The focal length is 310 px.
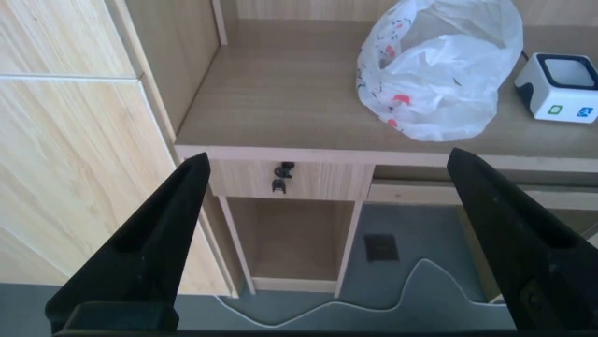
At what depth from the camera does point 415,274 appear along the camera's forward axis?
998mm

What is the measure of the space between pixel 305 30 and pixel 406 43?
238 millimetres

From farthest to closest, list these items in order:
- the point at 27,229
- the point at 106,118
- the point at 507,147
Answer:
the point at 27,229
the point at 507,147
the point at 106,118

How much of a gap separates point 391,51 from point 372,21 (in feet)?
0.711

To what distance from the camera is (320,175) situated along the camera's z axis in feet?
1.658

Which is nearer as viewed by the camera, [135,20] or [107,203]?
[135,20]

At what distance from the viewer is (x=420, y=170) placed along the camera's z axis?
517 mm

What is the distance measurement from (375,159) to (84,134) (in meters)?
0.424

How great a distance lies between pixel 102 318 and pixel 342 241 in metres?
0.728

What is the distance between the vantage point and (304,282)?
892 mm

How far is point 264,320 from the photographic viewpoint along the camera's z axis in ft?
2.991

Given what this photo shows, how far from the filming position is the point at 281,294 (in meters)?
0.957

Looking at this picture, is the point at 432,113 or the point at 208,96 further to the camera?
the point at 208,96

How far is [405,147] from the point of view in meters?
0.456

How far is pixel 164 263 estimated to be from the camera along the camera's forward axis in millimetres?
90

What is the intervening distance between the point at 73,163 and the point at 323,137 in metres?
0.400

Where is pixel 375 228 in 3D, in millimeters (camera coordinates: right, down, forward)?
(259, 184, 1086)

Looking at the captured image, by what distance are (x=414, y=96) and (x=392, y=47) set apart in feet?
0.560

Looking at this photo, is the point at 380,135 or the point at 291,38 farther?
the point at 291,38

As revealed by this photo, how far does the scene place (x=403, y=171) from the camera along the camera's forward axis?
0.518 metres

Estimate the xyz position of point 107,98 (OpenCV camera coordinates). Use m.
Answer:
(-0.250, -0.100, 0.395)

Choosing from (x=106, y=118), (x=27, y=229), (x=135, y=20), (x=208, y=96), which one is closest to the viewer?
(x=135, y=20)

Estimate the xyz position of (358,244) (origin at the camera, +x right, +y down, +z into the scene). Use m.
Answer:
(0.195, 0.234, 1.057)
